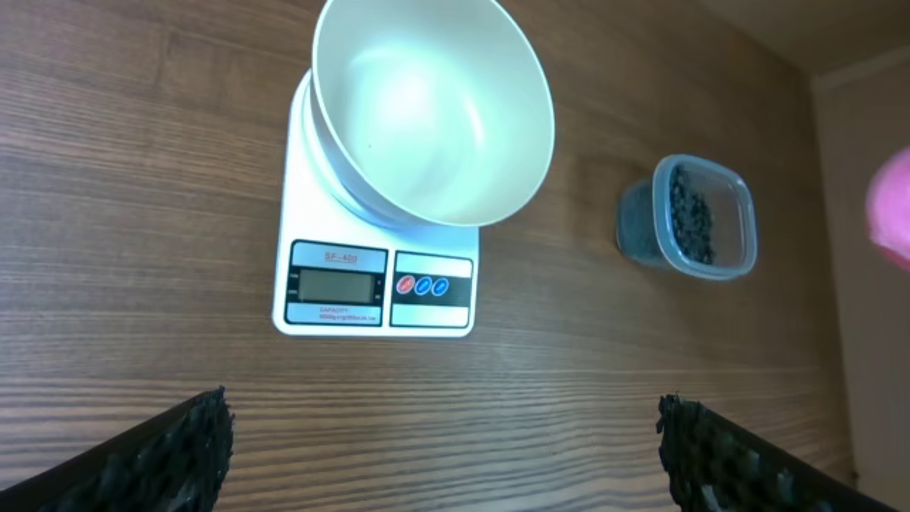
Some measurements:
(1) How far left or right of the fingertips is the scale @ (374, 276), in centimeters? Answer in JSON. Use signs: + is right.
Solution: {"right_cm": -5.7}
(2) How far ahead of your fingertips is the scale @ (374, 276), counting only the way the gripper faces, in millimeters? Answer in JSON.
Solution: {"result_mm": 217}
